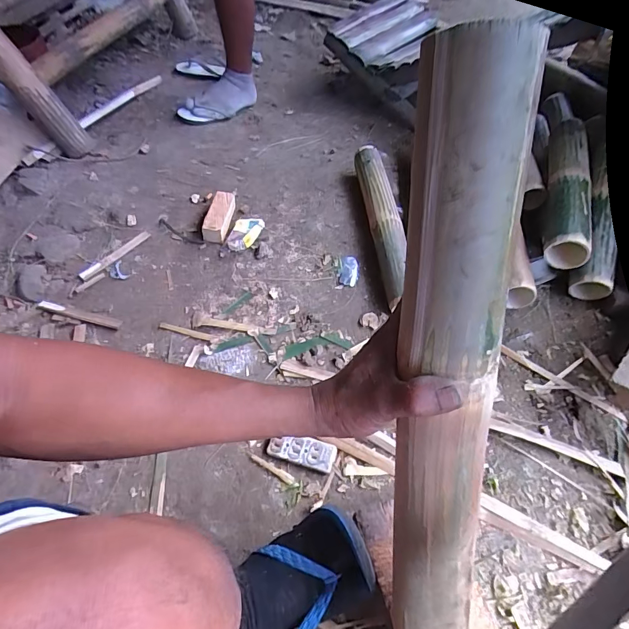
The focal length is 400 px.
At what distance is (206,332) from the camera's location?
0.79 meters

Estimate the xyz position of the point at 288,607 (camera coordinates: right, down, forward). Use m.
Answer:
(-0.028, 0.320, 0.440)

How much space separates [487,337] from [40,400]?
29.2cm

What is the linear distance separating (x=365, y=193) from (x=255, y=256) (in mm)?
320

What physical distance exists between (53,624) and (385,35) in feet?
6.54

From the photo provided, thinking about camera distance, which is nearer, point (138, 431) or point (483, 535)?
point (138, 431)

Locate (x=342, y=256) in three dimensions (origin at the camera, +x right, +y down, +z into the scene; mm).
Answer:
(63, -132, 926)

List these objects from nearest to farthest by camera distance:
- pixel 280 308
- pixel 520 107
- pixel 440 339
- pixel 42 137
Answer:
pixel 520 107, pixel 440 339, pixel 280 308, pixel 42 137

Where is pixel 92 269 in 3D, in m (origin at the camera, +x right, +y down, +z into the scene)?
(-0.495, -0.100, 0.899)

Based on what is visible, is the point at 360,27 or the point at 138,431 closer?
the point at 138,431

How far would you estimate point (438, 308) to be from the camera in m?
0.26

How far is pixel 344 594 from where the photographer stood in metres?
0.44

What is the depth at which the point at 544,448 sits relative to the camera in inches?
24.85

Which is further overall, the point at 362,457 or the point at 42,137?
the point at 42,137

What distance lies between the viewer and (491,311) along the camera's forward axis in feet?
0.83

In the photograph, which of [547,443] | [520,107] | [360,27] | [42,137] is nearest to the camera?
[520,107]

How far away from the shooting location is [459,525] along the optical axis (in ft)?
0.99

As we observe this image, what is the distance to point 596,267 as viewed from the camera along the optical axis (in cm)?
81.3

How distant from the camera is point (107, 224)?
3.187 ft

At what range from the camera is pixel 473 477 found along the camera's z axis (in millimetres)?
292

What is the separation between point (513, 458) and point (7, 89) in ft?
4.59

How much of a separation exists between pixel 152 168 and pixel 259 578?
1.00 metres

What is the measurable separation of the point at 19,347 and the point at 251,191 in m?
0.90
